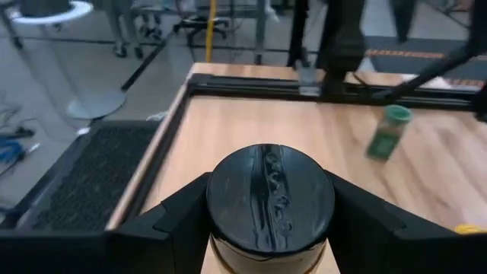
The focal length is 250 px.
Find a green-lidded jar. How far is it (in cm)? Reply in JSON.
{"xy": [398, 115], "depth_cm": 42.9}
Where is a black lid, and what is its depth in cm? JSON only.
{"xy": [271, 195], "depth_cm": 8.7}
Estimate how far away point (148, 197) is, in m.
0.414
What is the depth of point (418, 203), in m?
0.422
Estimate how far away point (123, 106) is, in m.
1.834
